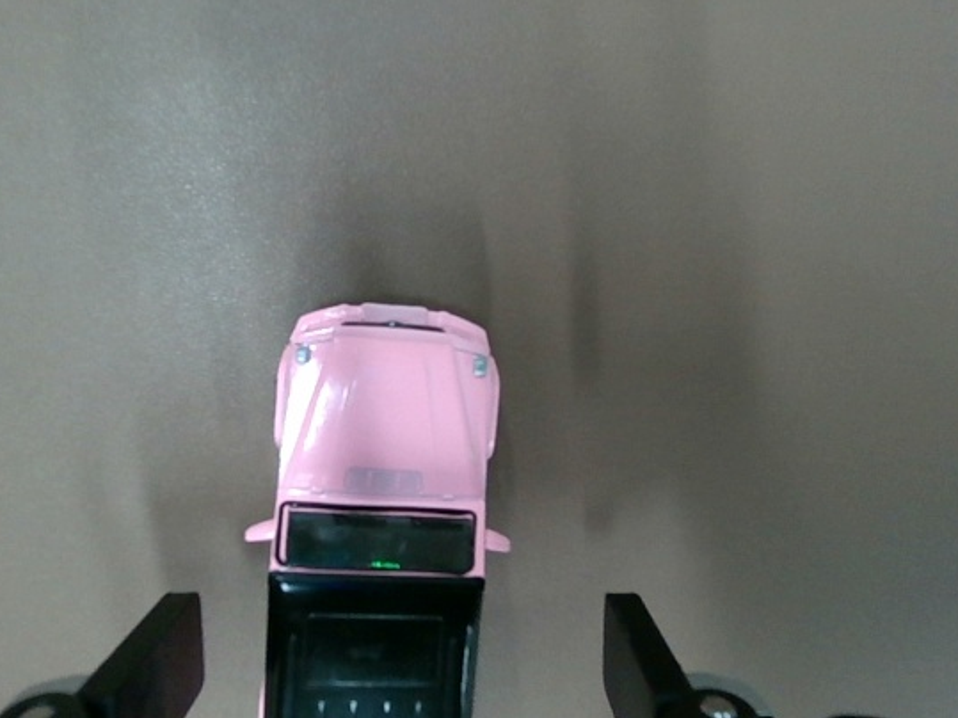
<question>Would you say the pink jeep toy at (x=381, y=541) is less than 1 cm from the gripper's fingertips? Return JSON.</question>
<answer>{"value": false}</answer>
